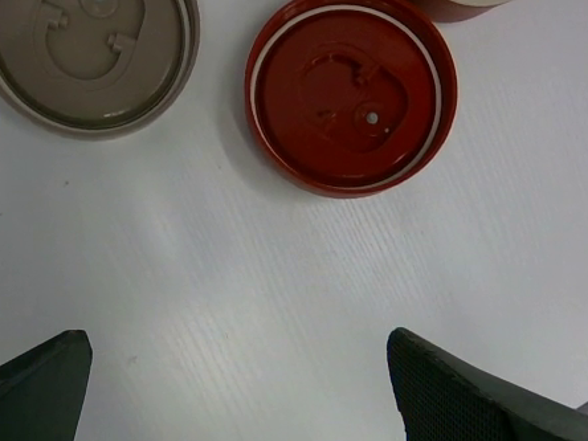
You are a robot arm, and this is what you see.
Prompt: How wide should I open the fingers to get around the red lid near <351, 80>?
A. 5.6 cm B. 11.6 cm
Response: B.

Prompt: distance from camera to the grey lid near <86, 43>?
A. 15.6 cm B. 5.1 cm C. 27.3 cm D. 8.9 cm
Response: C.

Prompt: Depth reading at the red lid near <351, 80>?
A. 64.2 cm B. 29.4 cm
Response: B.

